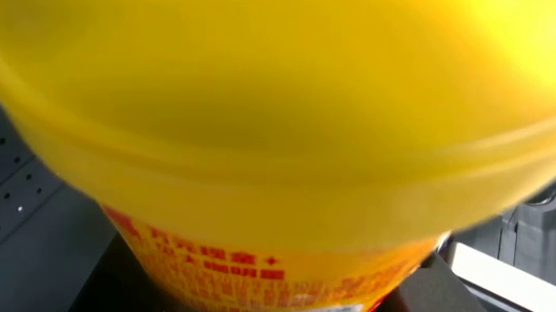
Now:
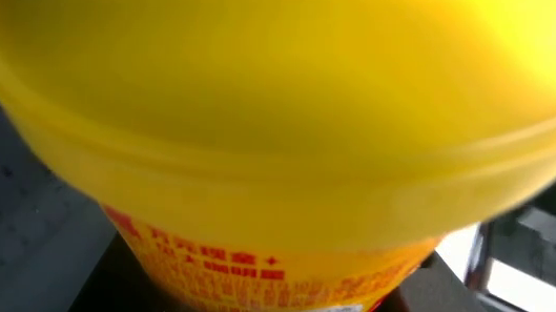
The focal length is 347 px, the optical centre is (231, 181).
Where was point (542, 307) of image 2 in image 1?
[498, 285]
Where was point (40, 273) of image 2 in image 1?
[13, 261]
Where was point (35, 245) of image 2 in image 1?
[7, 233]
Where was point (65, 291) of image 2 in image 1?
[38, 278]
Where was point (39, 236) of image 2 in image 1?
[12, 225]
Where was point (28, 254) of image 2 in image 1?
[1, 243]
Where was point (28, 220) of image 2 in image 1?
[0, 208]
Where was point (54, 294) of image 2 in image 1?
[27, 281]
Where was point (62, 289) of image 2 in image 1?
[35, 276]
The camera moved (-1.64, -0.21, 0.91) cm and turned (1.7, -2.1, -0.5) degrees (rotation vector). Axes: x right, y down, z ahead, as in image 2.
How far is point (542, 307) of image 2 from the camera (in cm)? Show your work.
Same point in image 1: (498, 285)
Lens distortion: small
Without the rotation = (498, 285) rotated by (-1.7, 2.1, 0.5) degrees = (521, 302)
Disparity in x = 521 - 542 = -21 px
Pixels from centre = 521 - 231 = 290 px
Depth = (focal length × move right - pixels from centre × move ahead) / disparity = (347 × (-1.64) - 290 × 0.91) / (-21) = (-569.08 - 263.9) / (-21) = -832.98 / (-21) = 39.7 cm
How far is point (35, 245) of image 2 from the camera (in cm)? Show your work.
Same point in image 1: (7, 233)
Lens distortion: small
Without the rotation = (7, 233) rotated by (-1.7, 2.1, 0.5) degrees = (23, 240)
Disparity in x = 23 - 35 = -12 px
Pixels from centre = 23 - 231 = -208 px
Depth = (focal length × move right - pixels from centre × move ahead) / disparity = (347 × (-1.64) - (-208) × 0.91) / (-12) = (-569.08 - (-189.28)) / (-12) = -379.8 / (-12) = 31.7 cm
